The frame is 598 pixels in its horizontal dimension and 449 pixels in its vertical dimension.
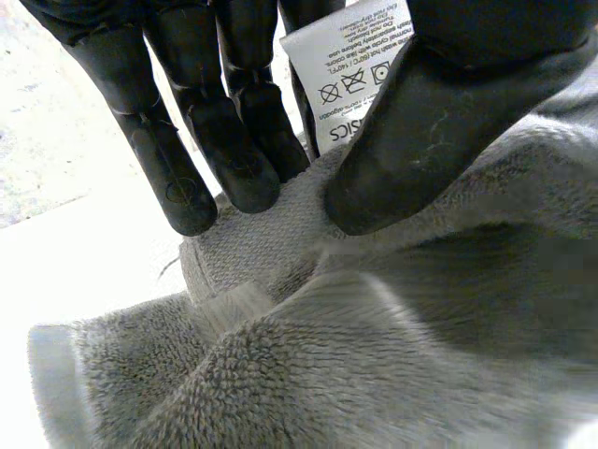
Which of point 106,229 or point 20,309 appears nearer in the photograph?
point 20,309

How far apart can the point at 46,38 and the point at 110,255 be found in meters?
0.287

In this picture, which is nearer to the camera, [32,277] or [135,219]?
[32,277]

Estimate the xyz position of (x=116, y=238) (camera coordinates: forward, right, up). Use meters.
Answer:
(0.378, -0.190, -0.011)

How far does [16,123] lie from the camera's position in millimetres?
433

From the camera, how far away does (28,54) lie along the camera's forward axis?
423 millimetres

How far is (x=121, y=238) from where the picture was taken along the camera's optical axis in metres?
0.373

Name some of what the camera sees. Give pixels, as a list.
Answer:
- white care label [348,65]

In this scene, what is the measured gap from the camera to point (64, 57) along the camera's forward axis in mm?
443

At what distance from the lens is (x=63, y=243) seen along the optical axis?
391 mm

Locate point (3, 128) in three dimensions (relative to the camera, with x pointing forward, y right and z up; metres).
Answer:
(0.427, -0.349, 0.116)

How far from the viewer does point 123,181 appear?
0.514 metres

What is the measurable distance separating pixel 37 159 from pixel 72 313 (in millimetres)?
268

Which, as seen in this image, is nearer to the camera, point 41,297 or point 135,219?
point 41,297

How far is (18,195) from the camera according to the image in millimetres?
452

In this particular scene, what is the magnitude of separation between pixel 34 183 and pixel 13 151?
0.043 meters

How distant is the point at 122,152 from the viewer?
1.664 feet
